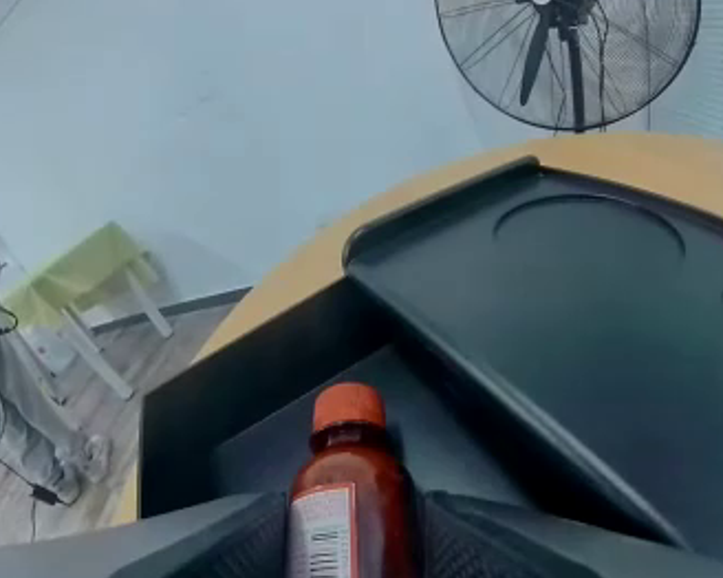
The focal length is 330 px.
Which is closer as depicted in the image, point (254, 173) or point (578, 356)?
point (578, 356)

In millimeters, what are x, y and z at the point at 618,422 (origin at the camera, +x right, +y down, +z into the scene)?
(69, 34, 72)

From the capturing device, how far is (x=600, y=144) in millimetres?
448

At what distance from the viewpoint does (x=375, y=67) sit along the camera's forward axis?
1176mm

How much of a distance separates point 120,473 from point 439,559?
142.2 centimetres

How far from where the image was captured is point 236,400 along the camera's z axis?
6.61 inches

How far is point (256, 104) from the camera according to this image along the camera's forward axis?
1280 mm

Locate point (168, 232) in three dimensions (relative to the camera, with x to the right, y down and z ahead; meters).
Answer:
(-1.001, -0.311, 1.602)

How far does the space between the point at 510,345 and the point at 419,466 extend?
7.3cm

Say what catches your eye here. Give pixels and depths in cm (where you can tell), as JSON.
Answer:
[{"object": "small brown bottle", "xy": [347, 541], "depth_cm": 7.2}, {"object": "black box", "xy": [682, 354]}]

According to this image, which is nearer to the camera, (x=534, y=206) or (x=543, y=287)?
(x=543, y=287)

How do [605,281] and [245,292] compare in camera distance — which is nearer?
[605,281]

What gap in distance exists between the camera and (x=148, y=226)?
62.52 inches

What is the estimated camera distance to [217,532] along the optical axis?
58 millimetres

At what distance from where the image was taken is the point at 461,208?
18.0 centimetres

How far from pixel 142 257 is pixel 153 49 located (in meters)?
0.95

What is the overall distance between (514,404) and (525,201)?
12.6cm

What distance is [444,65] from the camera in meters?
1.15
